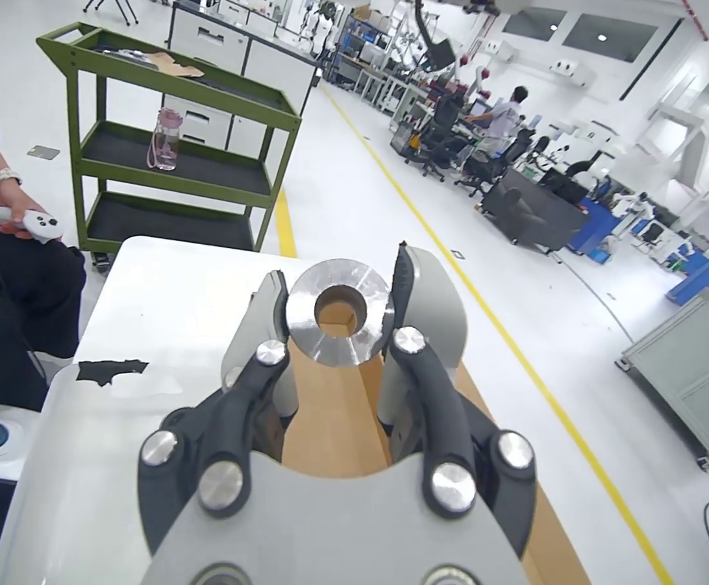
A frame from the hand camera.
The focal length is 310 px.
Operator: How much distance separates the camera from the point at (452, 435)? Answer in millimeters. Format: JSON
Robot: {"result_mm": 68}
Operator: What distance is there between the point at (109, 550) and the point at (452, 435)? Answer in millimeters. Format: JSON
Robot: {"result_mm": 430}
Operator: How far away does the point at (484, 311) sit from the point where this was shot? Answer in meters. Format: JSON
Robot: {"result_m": 2.023}
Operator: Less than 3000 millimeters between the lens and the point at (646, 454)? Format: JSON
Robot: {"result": true}
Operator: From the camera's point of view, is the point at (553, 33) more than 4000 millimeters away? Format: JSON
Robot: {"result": true}
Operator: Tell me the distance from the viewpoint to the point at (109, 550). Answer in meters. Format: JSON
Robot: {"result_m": 0.305}
